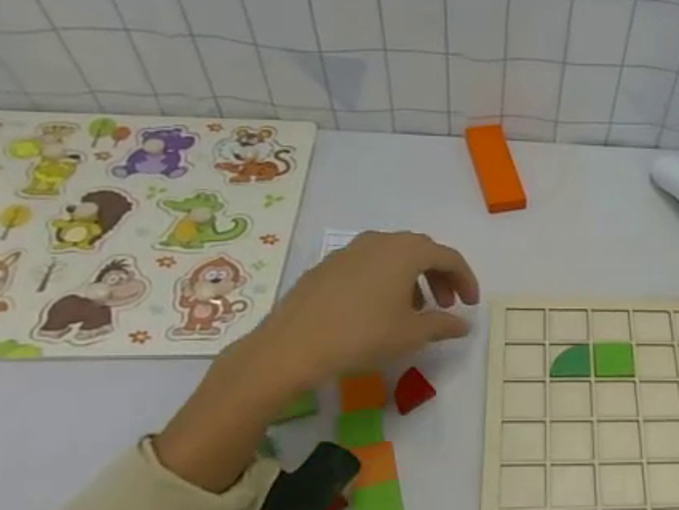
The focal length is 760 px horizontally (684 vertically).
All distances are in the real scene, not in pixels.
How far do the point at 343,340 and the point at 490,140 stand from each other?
0.950ft

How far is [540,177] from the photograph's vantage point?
23.36 inches

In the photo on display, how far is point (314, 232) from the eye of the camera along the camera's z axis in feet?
1.913

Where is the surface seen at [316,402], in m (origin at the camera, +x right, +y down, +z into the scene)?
(-0.011, 0.097, 0.504)

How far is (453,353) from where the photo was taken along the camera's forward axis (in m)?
0.512

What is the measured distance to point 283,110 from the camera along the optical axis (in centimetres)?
64.0

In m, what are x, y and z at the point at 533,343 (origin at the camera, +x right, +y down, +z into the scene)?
(0.123, 0.067, 0.505)

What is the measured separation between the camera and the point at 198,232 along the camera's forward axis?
1.950ft

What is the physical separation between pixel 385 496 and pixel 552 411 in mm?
109

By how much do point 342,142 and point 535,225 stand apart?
0.565 ft

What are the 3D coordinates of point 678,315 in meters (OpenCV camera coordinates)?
(0.227, 0.050, 0.499)

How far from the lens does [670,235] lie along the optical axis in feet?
1.784

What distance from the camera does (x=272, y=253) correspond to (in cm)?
57.3

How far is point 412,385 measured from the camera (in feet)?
1.643

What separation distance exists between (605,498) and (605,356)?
101mm

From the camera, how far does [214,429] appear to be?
36.6 centimetres
